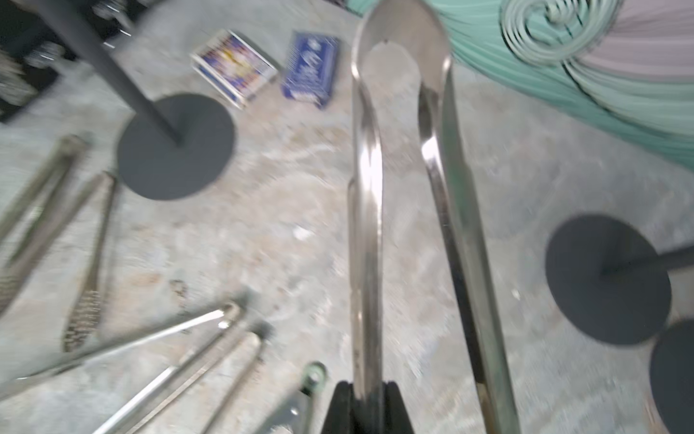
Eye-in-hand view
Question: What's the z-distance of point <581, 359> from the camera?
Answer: approx. 337 millimetres

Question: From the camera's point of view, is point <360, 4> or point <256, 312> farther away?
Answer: point <360, 4>

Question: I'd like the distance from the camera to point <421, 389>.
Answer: approx. 328 millimetres

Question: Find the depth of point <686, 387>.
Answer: approx. 324 millimetres

